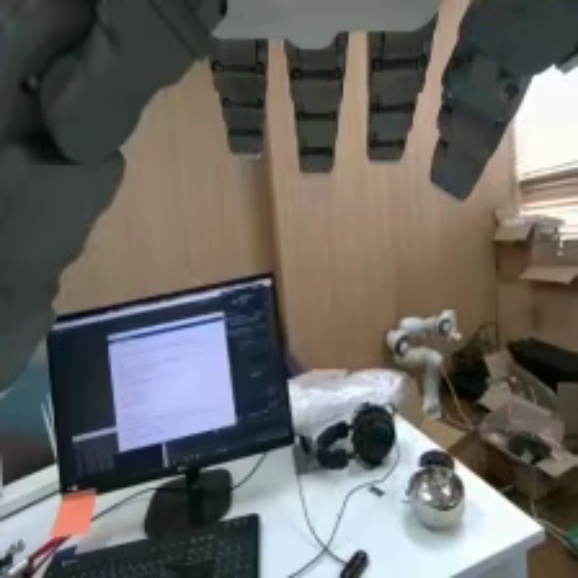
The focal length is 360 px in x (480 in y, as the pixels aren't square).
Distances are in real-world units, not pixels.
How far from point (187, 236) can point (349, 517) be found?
203.7 cm

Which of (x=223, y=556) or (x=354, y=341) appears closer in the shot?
(x=223, y=556)

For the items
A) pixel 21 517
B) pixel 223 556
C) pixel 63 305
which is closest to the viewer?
pixel 223 556

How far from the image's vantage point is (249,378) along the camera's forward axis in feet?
2.846

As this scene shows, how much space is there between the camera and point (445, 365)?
3.064 metres

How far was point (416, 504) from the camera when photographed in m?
0.704

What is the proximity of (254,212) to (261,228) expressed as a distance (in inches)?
4.04

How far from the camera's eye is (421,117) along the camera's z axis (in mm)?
2924

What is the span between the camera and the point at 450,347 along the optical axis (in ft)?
10.070

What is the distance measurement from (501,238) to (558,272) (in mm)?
474

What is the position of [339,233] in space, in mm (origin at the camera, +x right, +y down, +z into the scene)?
(339, -296, 2582)

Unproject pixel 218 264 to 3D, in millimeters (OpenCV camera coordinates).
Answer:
(-540, -125, 2560)

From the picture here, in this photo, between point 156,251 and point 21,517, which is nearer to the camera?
point 21,517

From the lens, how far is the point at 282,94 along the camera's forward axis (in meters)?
2.420

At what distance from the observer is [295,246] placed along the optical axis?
249.4 cm

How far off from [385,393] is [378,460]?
0.193 meters

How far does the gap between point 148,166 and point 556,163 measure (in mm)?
3167

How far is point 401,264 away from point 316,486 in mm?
2252

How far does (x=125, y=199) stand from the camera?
7.775 ft

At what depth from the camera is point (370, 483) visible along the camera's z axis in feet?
2.767

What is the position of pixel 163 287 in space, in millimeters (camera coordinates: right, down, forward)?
(-897, 1, 2459)

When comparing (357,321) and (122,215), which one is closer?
(122,215)

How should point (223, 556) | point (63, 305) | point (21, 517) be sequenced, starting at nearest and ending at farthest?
point (223, 556) < point (21, 517) < point (63, 305)
